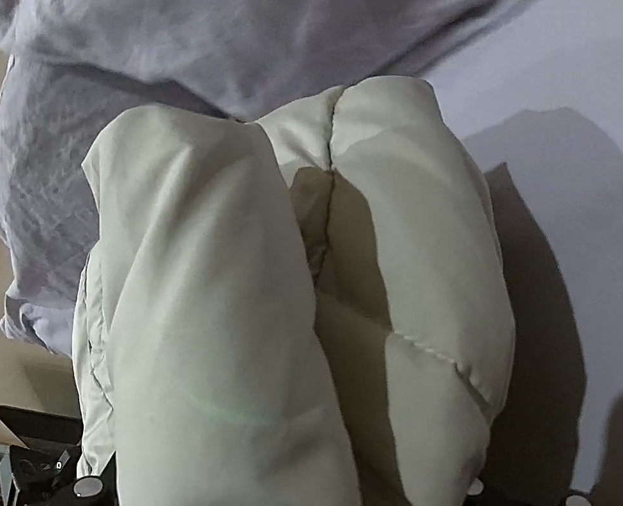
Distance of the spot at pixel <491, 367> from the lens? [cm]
Around 7.2 cm.
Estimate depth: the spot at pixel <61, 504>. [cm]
I'd say 6.1 cm.
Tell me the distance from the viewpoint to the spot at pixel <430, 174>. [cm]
The spot at pixel <430, 174> sits about 8.6 cm away.
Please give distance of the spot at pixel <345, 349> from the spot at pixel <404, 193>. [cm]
They're about 3.6 cm apart.
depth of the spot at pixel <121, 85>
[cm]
I'd say 28.8 cm.
